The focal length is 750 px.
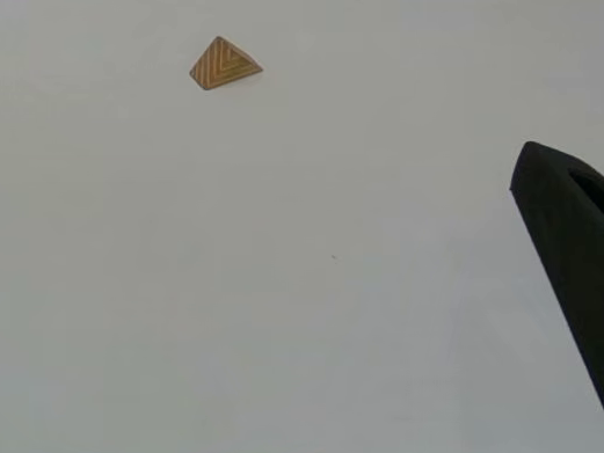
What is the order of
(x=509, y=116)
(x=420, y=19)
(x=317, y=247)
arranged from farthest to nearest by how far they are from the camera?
(x=420, y=19) → (x=509, y=116) → (x=317, y=247)

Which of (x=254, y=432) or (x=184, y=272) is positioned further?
(x=184, y=272)

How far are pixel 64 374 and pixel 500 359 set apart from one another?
0.211 m

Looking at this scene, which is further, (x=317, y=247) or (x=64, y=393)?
(x=317, y=247)

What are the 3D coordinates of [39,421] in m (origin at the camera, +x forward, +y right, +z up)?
(0.336, -0.122, -0.091)

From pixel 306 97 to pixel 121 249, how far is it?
178mm

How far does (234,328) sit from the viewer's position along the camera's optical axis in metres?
0.380

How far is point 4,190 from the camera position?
0.435m

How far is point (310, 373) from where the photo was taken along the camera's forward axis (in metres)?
0.366

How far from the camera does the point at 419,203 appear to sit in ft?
1.478

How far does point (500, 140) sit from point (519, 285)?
0.118m

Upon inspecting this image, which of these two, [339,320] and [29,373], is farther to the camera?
[339,320]

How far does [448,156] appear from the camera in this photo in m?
0.482

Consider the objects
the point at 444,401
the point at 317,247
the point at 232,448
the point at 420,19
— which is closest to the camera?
the point at 232,448

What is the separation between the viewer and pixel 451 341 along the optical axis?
15.19 inches

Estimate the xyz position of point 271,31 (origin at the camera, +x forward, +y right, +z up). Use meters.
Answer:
(0.569, -0.025, 0.149)

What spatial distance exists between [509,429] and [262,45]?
1.067ft

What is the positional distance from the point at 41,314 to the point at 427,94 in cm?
29.7

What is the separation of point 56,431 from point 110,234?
123mm

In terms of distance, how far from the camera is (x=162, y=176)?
45.2cm

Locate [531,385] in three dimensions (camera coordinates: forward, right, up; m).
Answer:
(0.373, 0.105, -0.074)

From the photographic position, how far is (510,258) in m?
0.427

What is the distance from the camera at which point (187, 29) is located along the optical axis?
0.566 metres
